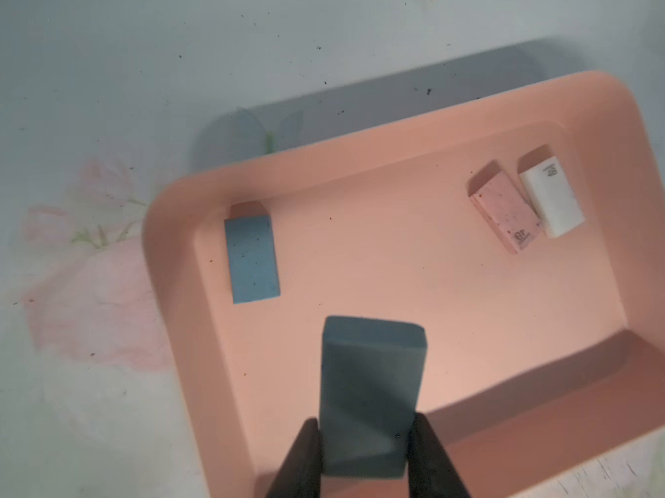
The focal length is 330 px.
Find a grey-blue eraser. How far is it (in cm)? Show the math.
Position in the image: (373, 351)
Edge pixels: (367, 477), (375, 319)
Apparent span = sqrt((375 - 367)^2 + (477 - 319)^2) = 158 px
Real span ≈ 4.0 cm
Depth = focal length * real span / apparent span = 330 * 4.0 / 158 = 8.4 cm
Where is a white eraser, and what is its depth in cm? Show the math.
Position in the image: (547, 187)
Edge pixels: (537, 165), (568, 230)
Apparent span = sqrt((568 - 537)^2 + (230 - 165)^2) = 72 px
Real span ≈ 4.5 cm
Depth = focal length * real span / apparent span = 330 * 4.5 / 72 = 20.6 cm
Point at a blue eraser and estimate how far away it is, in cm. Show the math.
Position in the image: (252, 254)
Edge pixels: (229, 261), (274, 256)
Apparent span = sqrt((274 - 229)^2 + (261 - 256)^2) = 45 px
Real span ≈ 2.5 cm
Depth = focal length * real span / apparent span = 330 * 2.5 / 45 = 18.3 cm
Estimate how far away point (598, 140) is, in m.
0.218
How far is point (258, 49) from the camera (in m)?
0.203
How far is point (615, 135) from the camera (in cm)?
20.7
